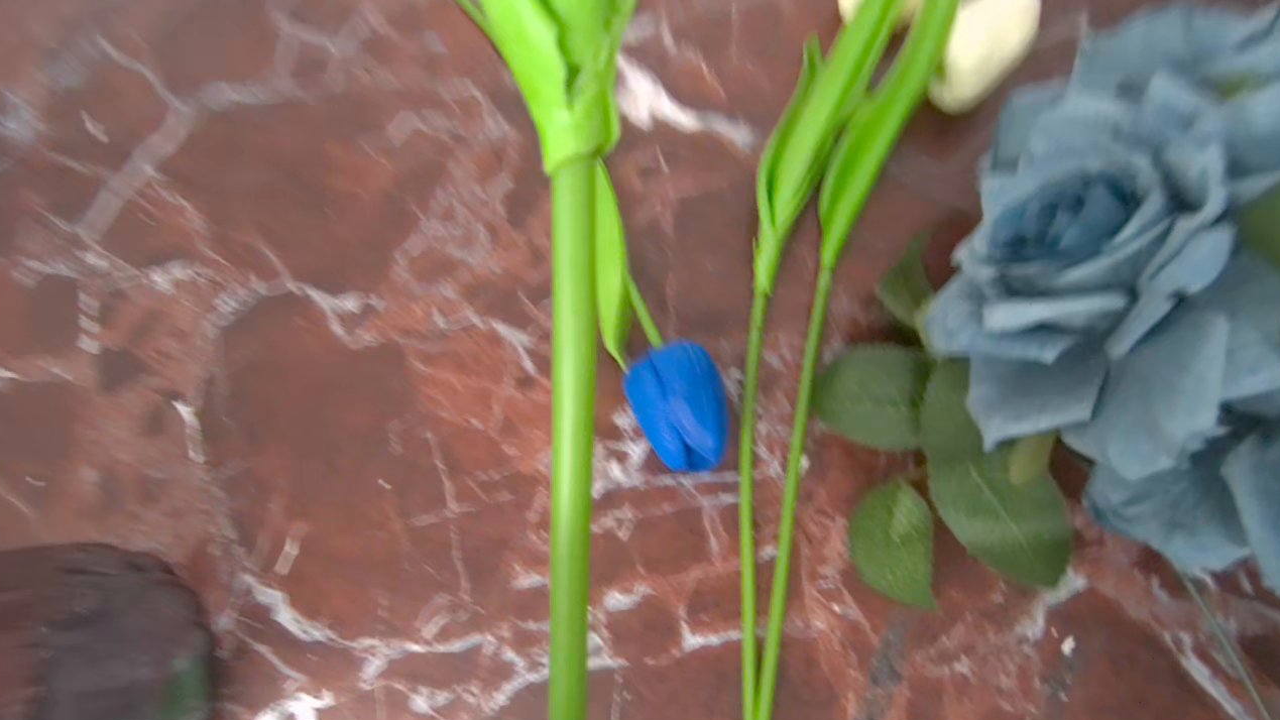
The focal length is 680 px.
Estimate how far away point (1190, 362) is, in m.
0.151
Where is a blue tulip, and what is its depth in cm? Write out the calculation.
Position in the image: (677, 404)
Opposite edges: (637, 424), (725, 391)
Size in the image = sqrt((725 - 637)^2 + (424 - 391)^2) = 94 px
Actual size ≈ 3.4 cm
Distance = focal length * actual size / size in the image = 680 * 3.4 / 94 = 24.6 cm
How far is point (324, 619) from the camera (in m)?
0.274
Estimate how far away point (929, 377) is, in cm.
23.4
